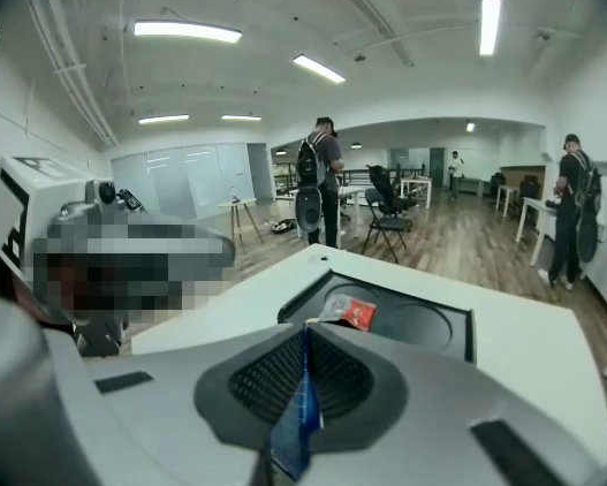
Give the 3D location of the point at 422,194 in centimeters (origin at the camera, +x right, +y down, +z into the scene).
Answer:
(371.6, -152.5, 468.0)

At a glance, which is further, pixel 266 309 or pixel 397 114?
pixel 397 114

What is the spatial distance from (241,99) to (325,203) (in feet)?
16.557

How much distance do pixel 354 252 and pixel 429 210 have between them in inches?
116.84

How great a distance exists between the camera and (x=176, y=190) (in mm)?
4274

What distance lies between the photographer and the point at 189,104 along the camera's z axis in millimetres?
3515

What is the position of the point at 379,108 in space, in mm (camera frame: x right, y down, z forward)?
(1735, -3093, 3184)

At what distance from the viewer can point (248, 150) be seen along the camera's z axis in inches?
215.39

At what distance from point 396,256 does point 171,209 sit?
18.152 ft

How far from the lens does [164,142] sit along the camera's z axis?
12.074 ft

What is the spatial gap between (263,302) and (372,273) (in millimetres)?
283

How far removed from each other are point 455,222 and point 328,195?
2897 millimetres

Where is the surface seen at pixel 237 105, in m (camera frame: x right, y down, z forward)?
(-2.164, -4.433, 4.552)

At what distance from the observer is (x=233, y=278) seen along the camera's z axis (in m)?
1.890

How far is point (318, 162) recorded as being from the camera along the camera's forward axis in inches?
60.07

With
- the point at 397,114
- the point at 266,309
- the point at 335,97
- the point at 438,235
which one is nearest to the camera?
the point at 266,309

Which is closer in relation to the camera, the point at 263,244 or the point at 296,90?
the point at 263,244

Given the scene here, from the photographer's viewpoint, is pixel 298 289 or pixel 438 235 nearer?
pixel 298 289

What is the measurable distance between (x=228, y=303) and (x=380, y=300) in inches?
12.69

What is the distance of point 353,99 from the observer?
345.0 centimetres

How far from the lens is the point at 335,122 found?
4036 mm

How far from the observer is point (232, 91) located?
145.23 inches

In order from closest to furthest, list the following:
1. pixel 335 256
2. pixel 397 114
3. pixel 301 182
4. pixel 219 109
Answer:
pixel 335 256 → pixel 301 182 → pixel 397 114 → pixel 219 109
